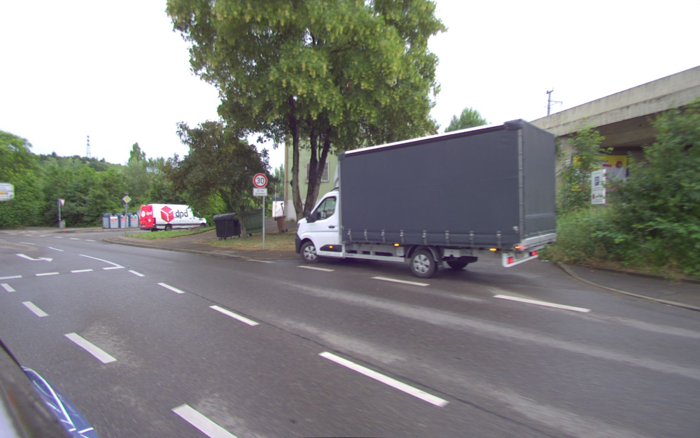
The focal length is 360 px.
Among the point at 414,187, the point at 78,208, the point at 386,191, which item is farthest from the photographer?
the point at 78,208

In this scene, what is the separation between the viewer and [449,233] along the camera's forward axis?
802cm

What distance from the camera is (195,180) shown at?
646 inches

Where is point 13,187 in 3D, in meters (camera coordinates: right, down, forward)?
(-35.07, -3.13, 38.49)

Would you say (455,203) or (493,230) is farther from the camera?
(455,203)

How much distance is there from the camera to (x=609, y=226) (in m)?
9.07

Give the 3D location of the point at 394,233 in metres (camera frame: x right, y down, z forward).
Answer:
(1.25, 0.38, 9.02)

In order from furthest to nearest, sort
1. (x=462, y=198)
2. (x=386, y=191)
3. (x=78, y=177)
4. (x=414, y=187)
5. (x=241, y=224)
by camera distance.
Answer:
(x=78, y=177) → (x=241, y=224) → (x=386, y=191) → (x=414, y=187) → (x=462, y=198)

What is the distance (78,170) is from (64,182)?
734cm

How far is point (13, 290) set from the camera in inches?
307

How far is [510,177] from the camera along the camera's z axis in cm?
706

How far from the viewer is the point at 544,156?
310 inches

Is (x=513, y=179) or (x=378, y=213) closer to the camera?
(x=513, y=179)

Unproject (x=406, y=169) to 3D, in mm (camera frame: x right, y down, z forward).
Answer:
(1494, -1126, 8737)

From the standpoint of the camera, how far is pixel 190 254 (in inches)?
611

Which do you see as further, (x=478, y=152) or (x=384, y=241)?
(x=384, y=241)

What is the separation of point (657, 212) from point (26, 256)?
22579 millimetres

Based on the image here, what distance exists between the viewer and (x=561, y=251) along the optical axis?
10358 millimetres

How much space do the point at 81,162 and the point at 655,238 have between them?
6858 centimetres

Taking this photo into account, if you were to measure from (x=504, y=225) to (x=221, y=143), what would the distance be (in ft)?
50.4

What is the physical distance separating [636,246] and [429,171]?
517 cm

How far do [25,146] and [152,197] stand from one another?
13.8 m

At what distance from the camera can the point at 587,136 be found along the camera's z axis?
14875mm
